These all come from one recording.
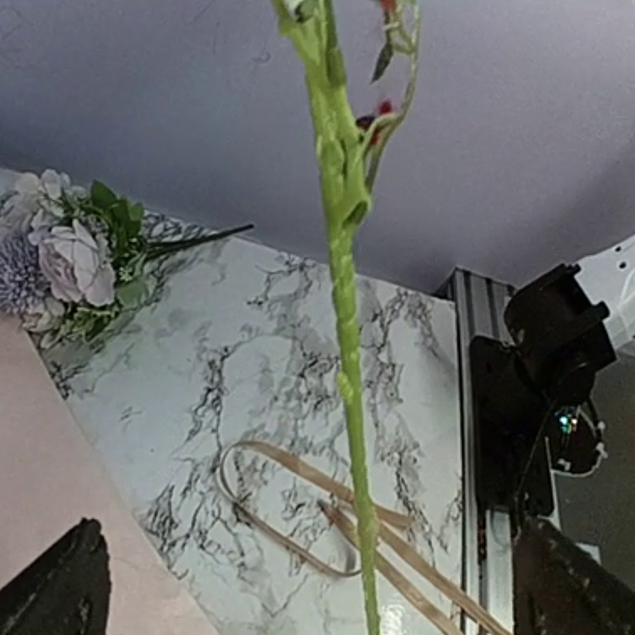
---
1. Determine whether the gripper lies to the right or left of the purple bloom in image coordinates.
Right.
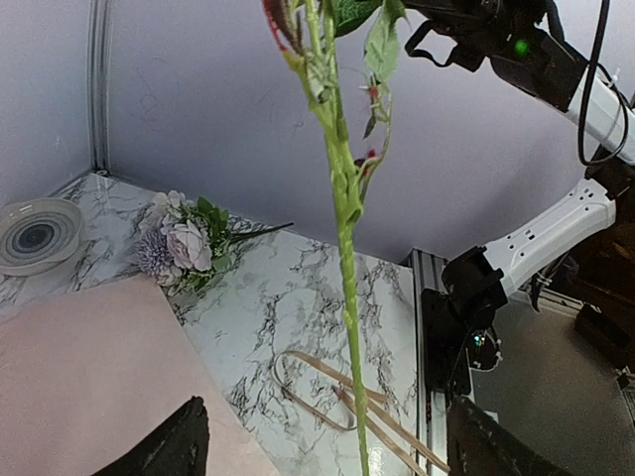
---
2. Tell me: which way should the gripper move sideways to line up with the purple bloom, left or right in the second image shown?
Left.
